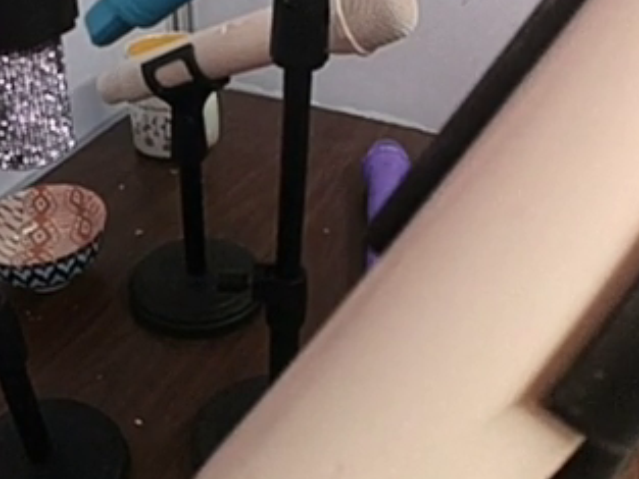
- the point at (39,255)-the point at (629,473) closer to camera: the point at (629,473)
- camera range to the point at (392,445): 6.2 cm
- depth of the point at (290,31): 26.3 cm
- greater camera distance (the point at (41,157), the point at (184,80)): the point at (184,80)
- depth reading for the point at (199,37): 41.2 cm
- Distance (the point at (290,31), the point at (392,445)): 22.5 cm
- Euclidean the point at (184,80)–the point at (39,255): 24.5 cm
